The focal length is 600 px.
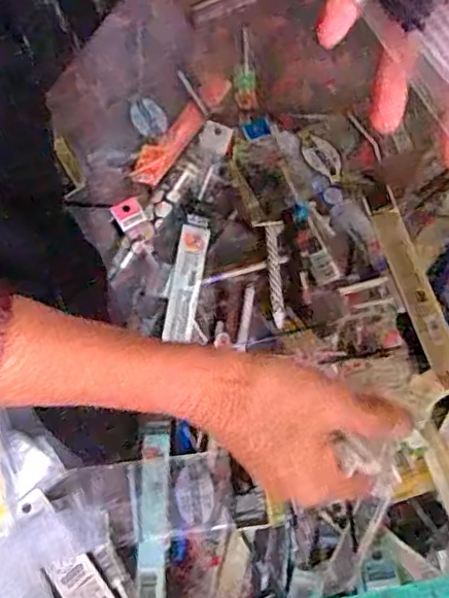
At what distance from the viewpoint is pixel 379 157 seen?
1.852ft

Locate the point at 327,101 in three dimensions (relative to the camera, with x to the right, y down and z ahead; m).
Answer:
(0.100, -0.190, 0.580)

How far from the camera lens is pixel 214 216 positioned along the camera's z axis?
55.2 centimetres

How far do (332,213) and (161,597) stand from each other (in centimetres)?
35.7

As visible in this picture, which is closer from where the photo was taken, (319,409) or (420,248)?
(319,409)

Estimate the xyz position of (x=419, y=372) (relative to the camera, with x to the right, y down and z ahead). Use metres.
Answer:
(0.164, 0.061, 0.498)

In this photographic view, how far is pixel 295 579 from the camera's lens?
46.7cm

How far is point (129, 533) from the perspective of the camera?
47.6 centimetres

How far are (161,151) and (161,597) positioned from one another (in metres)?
0.384

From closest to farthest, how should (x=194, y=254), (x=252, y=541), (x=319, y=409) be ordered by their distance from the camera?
(x=319, y=409), (x=252, y=541), (x=194, y=254)

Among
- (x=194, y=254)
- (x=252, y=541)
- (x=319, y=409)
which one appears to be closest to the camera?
(x=319, y=409)

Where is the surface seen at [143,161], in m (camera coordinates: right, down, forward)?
(-0.075, -0.128, 0.563)

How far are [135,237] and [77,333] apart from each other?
275 mm

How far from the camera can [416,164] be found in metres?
0.564

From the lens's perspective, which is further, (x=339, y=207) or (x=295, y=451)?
(x=339, y=207)

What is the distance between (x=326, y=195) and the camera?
55.6cm

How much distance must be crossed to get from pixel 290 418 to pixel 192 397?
0.154 feet

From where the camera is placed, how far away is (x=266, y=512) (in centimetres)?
47.8

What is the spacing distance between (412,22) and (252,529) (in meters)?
0.380

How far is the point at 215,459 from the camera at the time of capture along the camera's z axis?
493 mm

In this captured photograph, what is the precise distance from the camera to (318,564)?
467 mm

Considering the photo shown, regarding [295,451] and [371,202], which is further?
[371,202]
